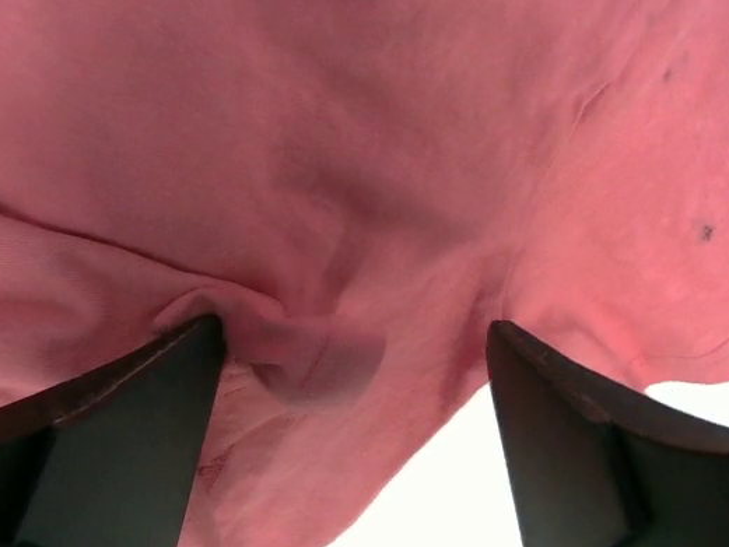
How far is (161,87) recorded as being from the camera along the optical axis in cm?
11.9

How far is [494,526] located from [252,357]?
18.1cm

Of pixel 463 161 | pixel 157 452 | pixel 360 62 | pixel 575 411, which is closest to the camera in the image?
pixel 575 411

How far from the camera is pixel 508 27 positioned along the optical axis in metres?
0.14

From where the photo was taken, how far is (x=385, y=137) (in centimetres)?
14.1

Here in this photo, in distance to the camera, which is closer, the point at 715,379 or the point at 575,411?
the point at 575,411

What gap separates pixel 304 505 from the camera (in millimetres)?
201

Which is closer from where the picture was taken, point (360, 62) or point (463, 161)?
point (360, 62)

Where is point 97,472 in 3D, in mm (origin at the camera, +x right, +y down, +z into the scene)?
(-41, 31, 85)

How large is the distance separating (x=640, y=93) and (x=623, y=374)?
12.0 centimetres

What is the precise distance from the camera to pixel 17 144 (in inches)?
4.58

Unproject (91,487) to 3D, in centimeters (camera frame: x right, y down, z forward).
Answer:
(-4.1, 3.2, 8.3)

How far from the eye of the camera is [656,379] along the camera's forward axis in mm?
233

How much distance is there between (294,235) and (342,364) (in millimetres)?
41

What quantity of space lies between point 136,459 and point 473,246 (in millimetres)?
110

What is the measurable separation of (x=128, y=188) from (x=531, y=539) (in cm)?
11.6

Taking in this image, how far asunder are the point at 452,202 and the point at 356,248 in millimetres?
31

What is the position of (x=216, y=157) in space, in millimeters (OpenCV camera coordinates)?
(-35, -28, 130)

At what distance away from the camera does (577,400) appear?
0.286 feet

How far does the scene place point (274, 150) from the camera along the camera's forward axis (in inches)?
5.25

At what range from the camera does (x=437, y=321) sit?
0.18m

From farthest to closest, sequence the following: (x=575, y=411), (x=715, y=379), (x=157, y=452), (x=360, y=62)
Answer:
(x=715, y=379), (x=360, y=62), (x=157, y=452), (x=575, y=411)

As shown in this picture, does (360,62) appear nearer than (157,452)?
No
